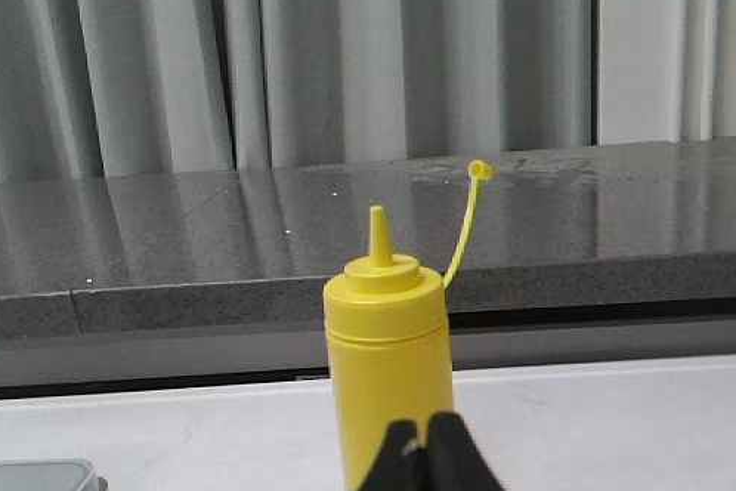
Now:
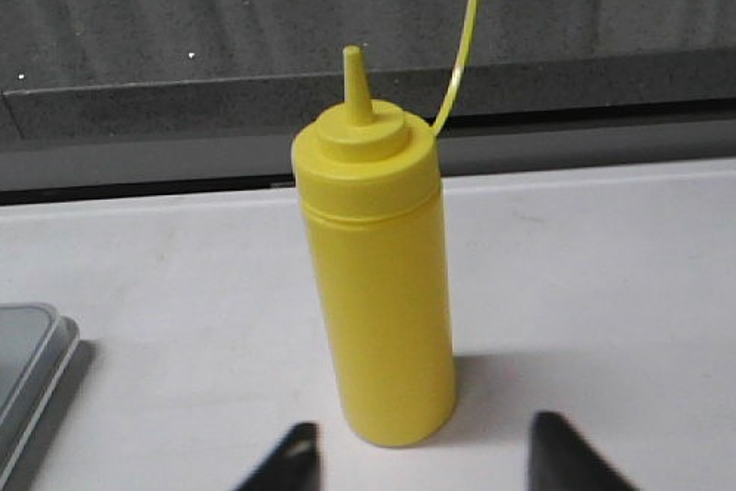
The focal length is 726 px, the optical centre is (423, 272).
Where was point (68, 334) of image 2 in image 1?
[98, 490]
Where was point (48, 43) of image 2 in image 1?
[115, 259]
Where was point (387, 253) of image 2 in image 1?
[400, 371]
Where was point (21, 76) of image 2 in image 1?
[89, 280]
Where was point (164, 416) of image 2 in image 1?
out of view
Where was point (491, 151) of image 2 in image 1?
[498, 347]
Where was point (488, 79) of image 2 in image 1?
[493, 279]
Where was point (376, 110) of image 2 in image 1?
[395, 258]
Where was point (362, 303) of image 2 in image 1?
[376, 422]
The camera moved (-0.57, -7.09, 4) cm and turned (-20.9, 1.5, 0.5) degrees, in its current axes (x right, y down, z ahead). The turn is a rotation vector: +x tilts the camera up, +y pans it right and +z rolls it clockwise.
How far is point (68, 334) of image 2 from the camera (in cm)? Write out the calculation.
Match in image 1: (98, 490)
Lens distortion: small
Without the rotation = (98, 490) rotated by (20.9, -1.5, -0.5) degrees = (89, 223)
Shift in y = 223 - 334 = -111 px
Pixels from centre = 223 - 272 = -49 px
Depth = (focal length · move down - pixels from centre · move ahead) / shift = (726 · (-7.09) - (-49) · 4) / (-111) = (-5147.34 - (-196)) / (-111) = -4951.34 / (-111) = 44.6 cm
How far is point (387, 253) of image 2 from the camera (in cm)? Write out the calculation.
Match in image 1: (400, 371)
Lens distortion: small
Without the rotation = (400, 371) rotated by (20.9, -1.5, -0.5) degrees = (380, 103)
Shift in y = 103 - 253 = -150 px
Pixels from centre = 103 - 272 = -169 px
Depth = (focal length · move down - pixels from centre · move ahead) / shift = (726 · (-7.09) - (-169) · 4) / (-150) = (-5147.34 - (-676)) / (-150) = -4471.34 / (-150) = 29.8 cm
